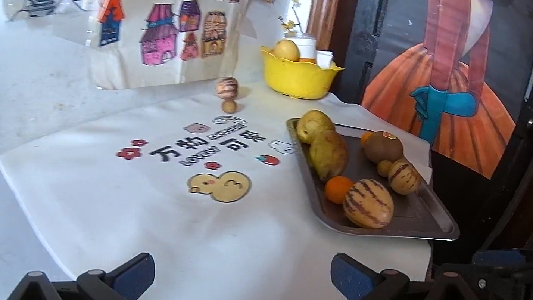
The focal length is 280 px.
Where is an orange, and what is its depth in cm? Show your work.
Position in the image: (338, 186)
Edge pixels: (329, 200), (344, 176)
Size in the image = √((344 - 329)² + (200 - 176)²) = 28 px
Physical size ≈ 3.1 cm
Depth = focal length · physical size / size in the image = 280 · 3.1 / 28 = 31.0 cm
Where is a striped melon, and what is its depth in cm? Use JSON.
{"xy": [367, 203], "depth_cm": 24.0}
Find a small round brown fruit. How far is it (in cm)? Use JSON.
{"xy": [228, 105], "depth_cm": 47.7}
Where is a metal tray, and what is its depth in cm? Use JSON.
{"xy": [419, 213], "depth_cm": 30.3}
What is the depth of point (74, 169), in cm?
27.3
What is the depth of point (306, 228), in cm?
25.8
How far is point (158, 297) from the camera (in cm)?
17.3
